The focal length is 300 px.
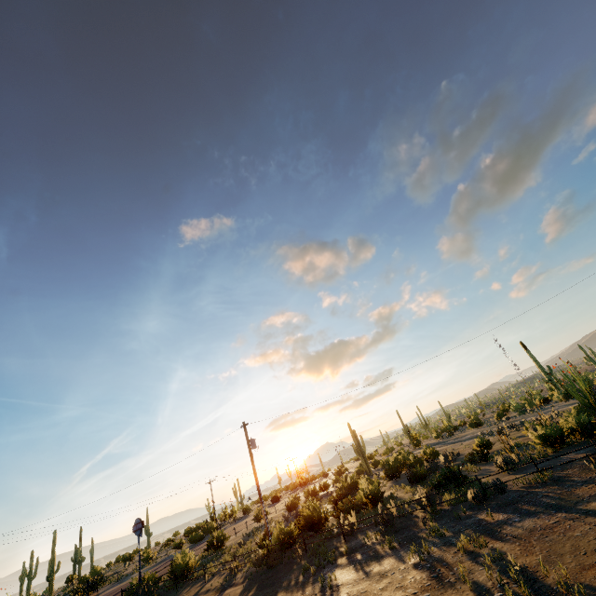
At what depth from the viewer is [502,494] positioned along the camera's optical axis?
1443cm

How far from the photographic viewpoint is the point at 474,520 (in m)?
12.5

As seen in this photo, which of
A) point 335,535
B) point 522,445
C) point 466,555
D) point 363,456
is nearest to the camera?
point 466,555

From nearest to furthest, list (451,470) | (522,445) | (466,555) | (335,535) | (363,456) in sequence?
(466,555), (335,535), (451,470), (522,445), (363,456)

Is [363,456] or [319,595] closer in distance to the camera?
[319,595]

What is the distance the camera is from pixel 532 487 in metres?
13.7

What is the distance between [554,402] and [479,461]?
45.2 m

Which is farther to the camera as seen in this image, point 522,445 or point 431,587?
point 522,445

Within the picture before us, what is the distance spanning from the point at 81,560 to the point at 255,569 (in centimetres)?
8482

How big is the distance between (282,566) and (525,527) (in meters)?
12.5

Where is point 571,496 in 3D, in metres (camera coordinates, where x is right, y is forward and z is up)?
(10.15, 11.07, -7.39)

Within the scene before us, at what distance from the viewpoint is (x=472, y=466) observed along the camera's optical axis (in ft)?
75.2

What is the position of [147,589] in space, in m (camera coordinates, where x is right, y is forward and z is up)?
(-10.07, 19.95, -19.55)

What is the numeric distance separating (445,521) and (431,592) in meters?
6.38

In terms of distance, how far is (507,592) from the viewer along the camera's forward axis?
6758mm

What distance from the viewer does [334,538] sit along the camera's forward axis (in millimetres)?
17922

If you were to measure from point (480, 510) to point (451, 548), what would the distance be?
3.86 m

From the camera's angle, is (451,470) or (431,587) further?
(451,470)

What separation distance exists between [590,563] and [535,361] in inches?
2163

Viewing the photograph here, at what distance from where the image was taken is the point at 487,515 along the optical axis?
12.4 m

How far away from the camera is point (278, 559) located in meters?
16.6

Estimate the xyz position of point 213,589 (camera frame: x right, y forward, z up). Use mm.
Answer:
(-4755, 16812, -16418)

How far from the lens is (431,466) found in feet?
88.1
